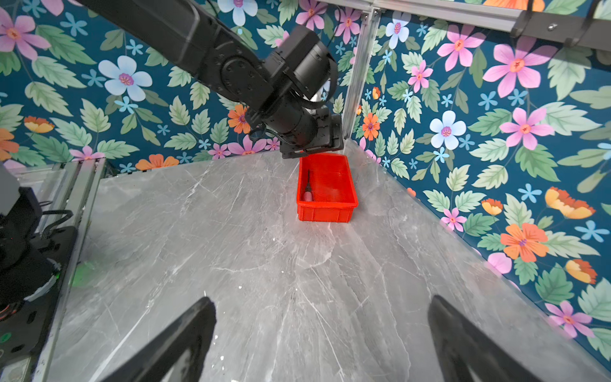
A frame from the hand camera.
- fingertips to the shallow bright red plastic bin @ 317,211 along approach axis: 33.8 cm.
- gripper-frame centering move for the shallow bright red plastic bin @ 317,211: Right 0.7 cm, then down 16.5 cm.
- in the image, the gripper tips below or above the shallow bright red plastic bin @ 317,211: Below.
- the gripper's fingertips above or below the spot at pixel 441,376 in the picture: Above.
